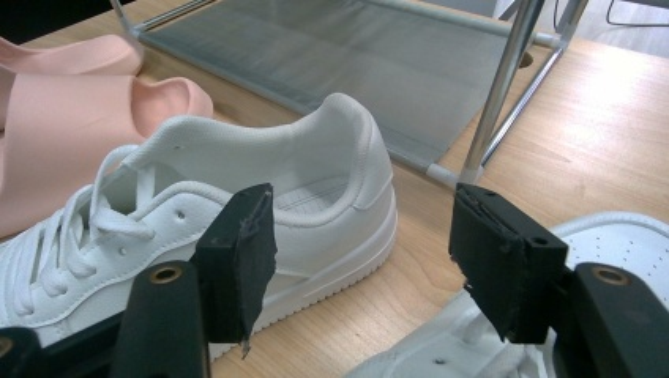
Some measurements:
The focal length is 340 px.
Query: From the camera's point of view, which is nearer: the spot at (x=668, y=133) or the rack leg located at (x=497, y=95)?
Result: The rack leg located at (x=497, y=95), I think.
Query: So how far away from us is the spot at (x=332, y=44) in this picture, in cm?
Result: I'd say 41.4 centimetres.
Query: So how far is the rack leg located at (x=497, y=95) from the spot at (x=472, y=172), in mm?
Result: Straight line: 66 millimetres.
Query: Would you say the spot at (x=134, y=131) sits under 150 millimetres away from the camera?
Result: no
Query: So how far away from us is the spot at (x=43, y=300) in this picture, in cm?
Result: The camera is 14.8 centimetres from the spot at (x=43, y=300).
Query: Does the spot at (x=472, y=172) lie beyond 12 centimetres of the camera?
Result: yes
